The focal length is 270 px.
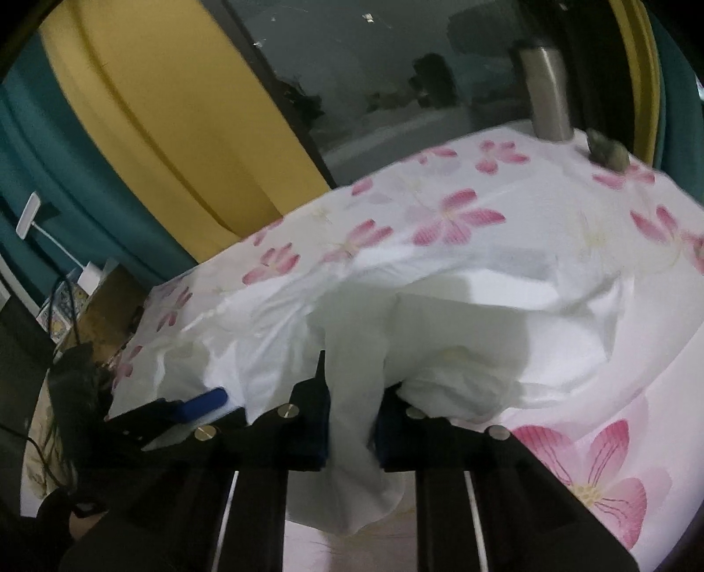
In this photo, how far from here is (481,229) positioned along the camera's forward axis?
0.748 ft

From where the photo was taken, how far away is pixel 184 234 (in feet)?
1.488

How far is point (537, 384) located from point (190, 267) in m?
0.622

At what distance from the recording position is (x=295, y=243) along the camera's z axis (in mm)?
383

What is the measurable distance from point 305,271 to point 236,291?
12.0 cm

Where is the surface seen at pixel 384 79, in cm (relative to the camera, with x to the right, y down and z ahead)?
(8.6, -52.7, 51.4)

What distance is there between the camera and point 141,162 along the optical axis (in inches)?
12.25

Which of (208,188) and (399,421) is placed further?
(208,188)

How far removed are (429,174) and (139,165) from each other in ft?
1.559

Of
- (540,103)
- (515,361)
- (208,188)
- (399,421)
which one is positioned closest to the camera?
(399,421)

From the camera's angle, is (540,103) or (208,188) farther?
(208,188)

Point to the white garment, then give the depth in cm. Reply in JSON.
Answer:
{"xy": [357, 365], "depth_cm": 9.8}

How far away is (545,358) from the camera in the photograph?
12.0cm

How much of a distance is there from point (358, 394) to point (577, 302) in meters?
0.160

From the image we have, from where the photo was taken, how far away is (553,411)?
0.106 metres

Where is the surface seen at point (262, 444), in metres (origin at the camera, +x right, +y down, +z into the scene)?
(-0.025, 0.043, 0.065)

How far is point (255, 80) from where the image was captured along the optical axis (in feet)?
0.910

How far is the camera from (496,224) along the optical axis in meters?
0.222
